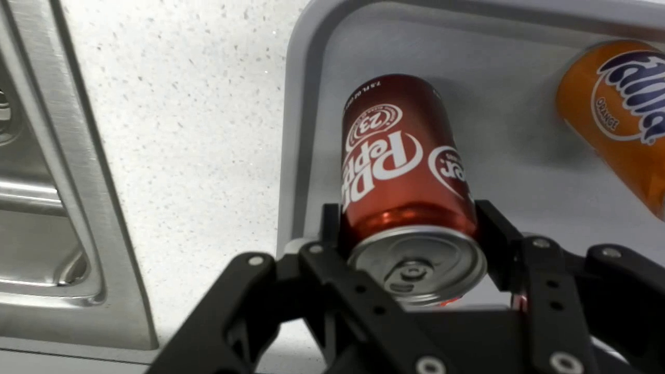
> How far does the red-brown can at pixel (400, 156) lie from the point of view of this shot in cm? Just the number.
15.1
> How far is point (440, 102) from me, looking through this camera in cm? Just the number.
19.3
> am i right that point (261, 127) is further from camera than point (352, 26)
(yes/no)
Yes.
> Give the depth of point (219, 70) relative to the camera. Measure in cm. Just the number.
23.8
